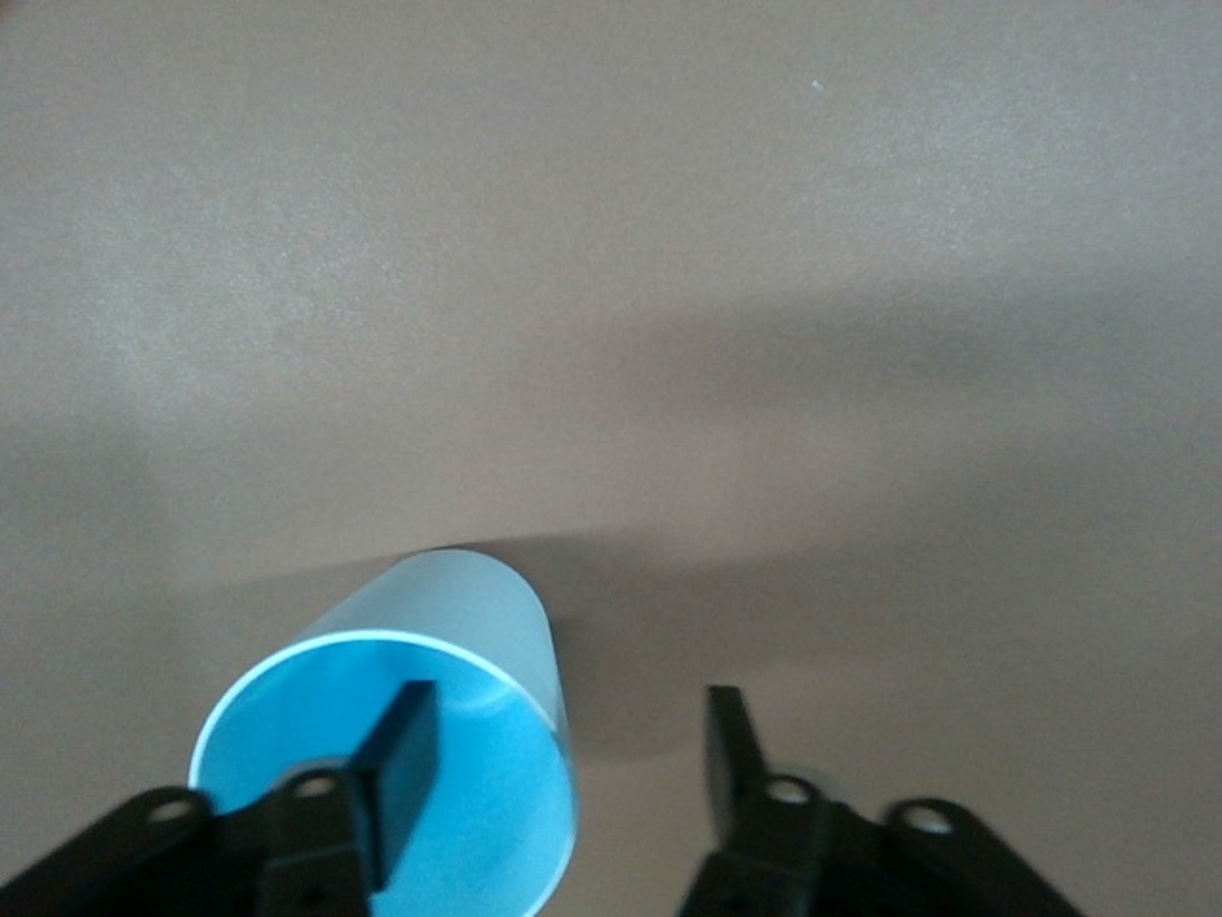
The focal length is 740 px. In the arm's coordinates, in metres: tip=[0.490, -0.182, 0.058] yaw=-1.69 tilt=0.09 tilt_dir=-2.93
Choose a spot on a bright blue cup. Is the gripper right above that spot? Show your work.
Bright blue cup: pixel (468, 619)
Where the gripper would land: (570, 746)
Gap right in the image ≈ -0.022 m
Gap up in the image ≈ 0.030 m
Image right, in the arm's axes = (cos(yaw), sin(yaw)) = (cos(-1.69), sin(-1.69)) = (-0.119, -0.993)
Image up, in the arm's axes = (-sin(yaw), cos(yaw)) = (0.993, -0.119)
Move = gap right × image right + gap up × image up = -0.022 × (-0.119, -0.993) + 0.030 × (0.993, -0.119) = (0.032, 0.018) m
Target = tip + move = (0.490, -0.182) + (0.032, 0.018) = (0.522, -0.164) m
Length of the move = √(0.032² + 0.018²) = 0.037 m
Lined up (within 0.02 m)? 0.037 ≥ 0.02, so no
